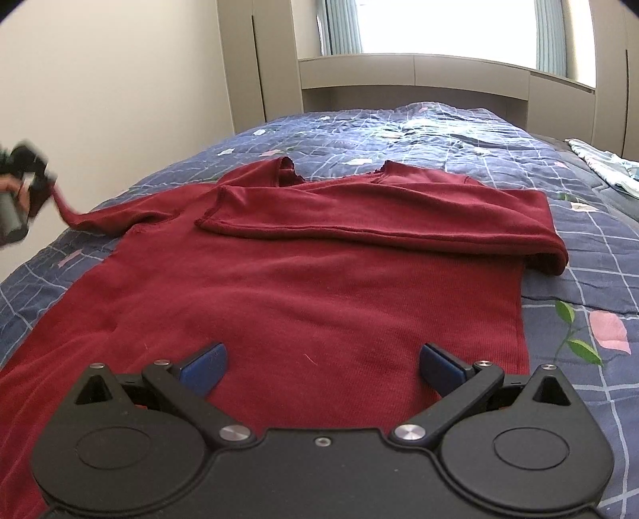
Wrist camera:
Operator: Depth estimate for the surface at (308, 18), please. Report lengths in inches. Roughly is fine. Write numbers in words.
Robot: Fifty-seven inches.
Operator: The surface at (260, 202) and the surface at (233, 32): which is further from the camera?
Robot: The surface at (233, 32).
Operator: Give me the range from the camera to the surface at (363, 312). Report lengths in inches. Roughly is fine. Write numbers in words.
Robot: Seven inches.
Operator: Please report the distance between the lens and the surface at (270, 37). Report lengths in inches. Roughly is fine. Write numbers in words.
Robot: Fifty-five inches.
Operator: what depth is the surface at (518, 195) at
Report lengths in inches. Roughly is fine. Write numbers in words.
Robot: Ten inches.
